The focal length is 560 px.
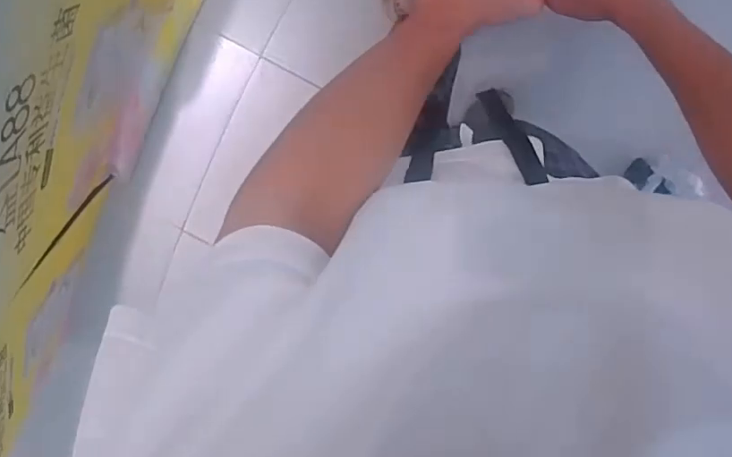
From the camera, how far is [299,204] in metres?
0.32

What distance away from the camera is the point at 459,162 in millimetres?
530

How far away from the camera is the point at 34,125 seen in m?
0.84

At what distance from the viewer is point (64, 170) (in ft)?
3.67

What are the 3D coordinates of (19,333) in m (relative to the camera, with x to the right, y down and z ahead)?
(-0.913, 0.263, 1.219)

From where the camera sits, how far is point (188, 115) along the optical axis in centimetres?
144.8

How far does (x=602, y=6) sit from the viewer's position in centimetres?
41.9

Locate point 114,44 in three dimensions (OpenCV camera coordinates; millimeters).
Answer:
(-571, -400, 1095)

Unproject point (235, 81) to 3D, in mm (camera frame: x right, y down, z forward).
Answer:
(-350, -379, 1394)

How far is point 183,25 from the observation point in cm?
127.7

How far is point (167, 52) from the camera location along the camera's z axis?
4.295ft

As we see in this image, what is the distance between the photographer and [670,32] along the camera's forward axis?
1.227 feet
